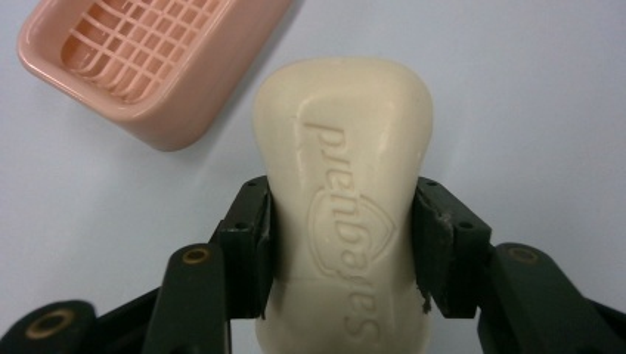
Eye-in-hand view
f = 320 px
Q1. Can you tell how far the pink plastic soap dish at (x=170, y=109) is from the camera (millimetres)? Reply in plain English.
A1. The distance from the camera to the pink plastic soap dish at (x=170, y=109) comes out to 133 millimeters.

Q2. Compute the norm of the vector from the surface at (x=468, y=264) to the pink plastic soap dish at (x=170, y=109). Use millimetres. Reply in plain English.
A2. A straight line from the surface at (x=468, y=264) to the pink plastic soap dish at (x=170, y=109) would be 122 millimeters long.

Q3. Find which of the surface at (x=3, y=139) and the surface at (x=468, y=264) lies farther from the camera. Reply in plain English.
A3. Between the surface at (x=3, y=139) and the surface at (x=468, y=264), the greater distance from the camera belongs to the surface at (x=3, y=139).

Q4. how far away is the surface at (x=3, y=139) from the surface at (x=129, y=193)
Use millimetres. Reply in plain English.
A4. The vector from the surface at (x=129, y=193) to the surface at (x=3, y=139) has a length of 82 millimeters.

